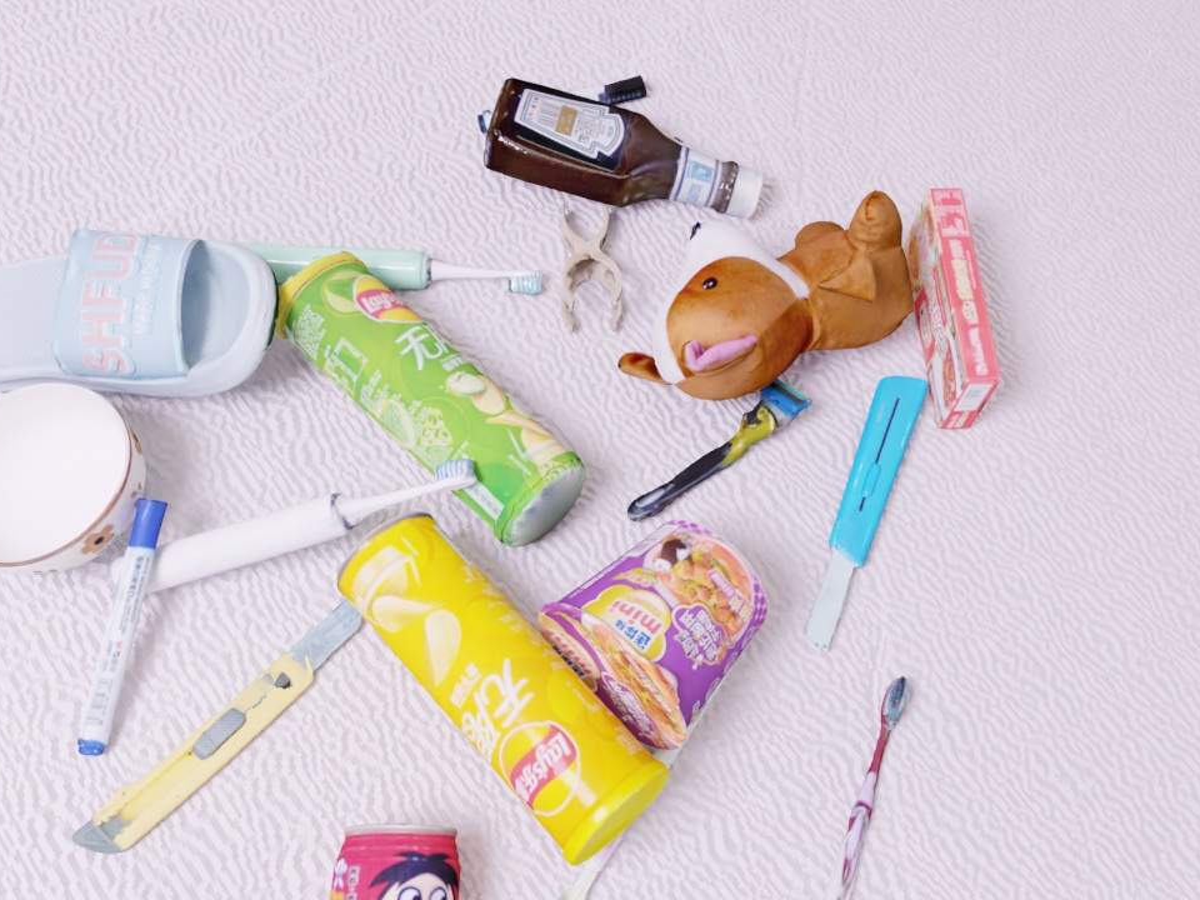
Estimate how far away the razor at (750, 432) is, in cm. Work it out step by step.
Edge pixels: (628, 516), (795, 390)
Physical size across the line of sight ≈ 13.8 cm
Apparent size = sqrt((795 - 628)^2 + (516 - 390)^2) = 209 px
Focal length ≈ 1150 px
Distance = focal length * physical size / apparent size = 1150 * 13.8 / 209 = 75.9 cm
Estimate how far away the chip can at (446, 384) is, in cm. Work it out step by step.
Edge pixels: (296, 273), (561, 520)
Physical size across the line of sight ≈ 22.8 cm
Apparent size = sqrt((561 - 296)^2 + (520 - 273)^2) = 362 px
Distance = focal length * physical size / apparent size = 1150 * 22.8 / 362 = 72.4 cm
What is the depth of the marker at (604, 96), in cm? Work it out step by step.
Edge pixels: (478, 125), (646, 85)
Physical size across the line of sight ≈ 12.9 cm
Apparent size = sqrt((646 - 478)^2 + (125 - 85)^2) = 173 px
Distance = focal length * physical size / apparent size = 1150 * 12.9 / 173 = 85.8 cm
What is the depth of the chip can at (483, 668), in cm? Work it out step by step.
Edge pixels: (362, 545), (626, 828)
Physical size across the line of sight ≈ 21.8 cm
Apparent size = sqrt((626 - 362)^2 + (828 - 545)^2) = 387 px
Distance = focal length * physical size / apparent size = 1150 * 21.8 / 387 = 64.8 cm
